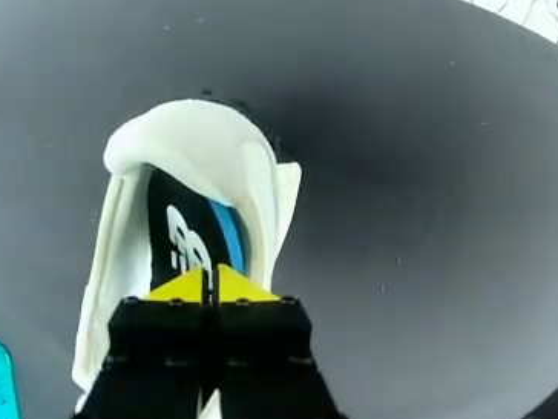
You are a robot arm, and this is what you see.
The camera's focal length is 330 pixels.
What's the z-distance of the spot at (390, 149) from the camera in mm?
206 millimetres
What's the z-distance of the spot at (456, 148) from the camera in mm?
206 millimetres
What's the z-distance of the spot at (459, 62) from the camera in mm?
200 millimetres
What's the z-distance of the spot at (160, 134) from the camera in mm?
107 millimetres
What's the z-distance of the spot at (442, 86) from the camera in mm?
202 millimetres
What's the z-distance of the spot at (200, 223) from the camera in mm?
115 millimetres
